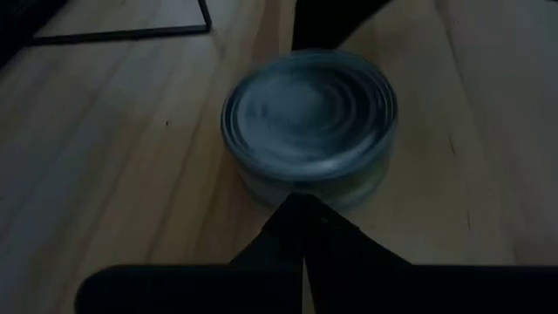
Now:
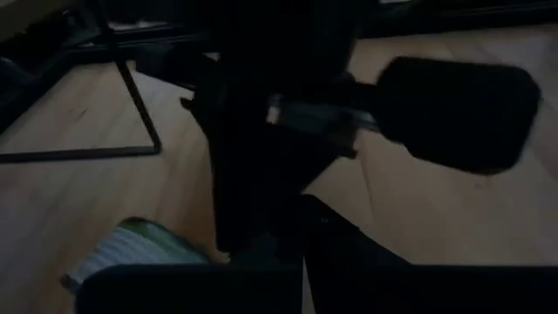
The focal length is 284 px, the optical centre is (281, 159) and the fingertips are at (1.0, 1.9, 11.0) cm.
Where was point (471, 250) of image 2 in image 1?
out of view
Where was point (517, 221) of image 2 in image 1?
out of view
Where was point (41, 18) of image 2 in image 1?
out of view
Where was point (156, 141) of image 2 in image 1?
[206, 19]
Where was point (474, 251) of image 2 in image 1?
out of view
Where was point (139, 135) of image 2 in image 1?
[190, 14]
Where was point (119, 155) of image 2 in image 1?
[169, 34]
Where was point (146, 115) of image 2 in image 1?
out of view
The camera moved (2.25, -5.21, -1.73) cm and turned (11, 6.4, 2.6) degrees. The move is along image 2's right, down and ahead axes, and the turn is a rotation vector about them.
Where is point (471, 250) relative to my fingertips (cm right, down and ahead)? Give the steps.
In image 1: out of view, so can't triangulate
Depth by eye ≈ 17.2 cm
Right of the camera ≈ 11.7 cm
Down from the camera ≈ 5.6 cm
Offset = (right, down, depth) - fingertips = (11.7, 5.6, 17.2) - (1.0, 1.9, 11.0) = (10.7, 3.7, 6.2) cm
Would closing now pinch that exact spot? no
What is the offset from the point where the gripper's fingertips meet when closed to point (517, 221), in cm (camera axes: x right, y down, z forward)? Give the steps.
In image 1: out of view, so can't triangulate
Depth by eye ≈ 18.1 cm
Right of the camera ≈ 15.3 cm
Down from the camera ≈ 4.0 cm
Offset = (right, down, depth) - fingertips = (15.3, 4.0, 18.1) - (1.0, 1.9, 11.0) = (14.3, 2.1, 7.1) cm
Would closing now pinch that exact spot? no
